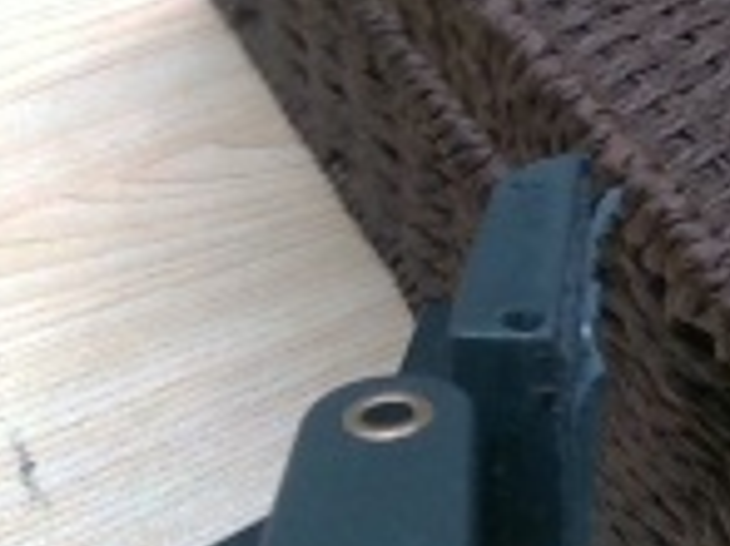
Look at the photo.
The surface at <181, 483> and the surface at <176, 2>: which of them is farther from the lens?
surface at <176, 2>

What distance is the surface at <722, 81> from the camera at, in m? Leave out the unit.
0.268

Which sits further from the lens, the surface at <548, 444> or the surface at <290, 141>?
surface at <290, 141>

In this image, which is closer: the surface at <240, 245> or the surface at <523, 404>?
surface at <523, 404>

